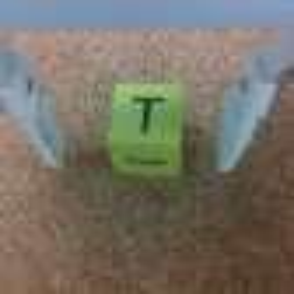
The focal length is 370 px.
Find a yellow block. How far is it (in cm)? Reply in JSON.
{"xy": [148, 134], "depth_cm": 16.6}
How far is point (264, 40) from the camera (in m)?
0.237
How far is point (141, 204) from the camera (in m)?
0.187
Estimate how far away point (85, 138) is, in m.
0.207
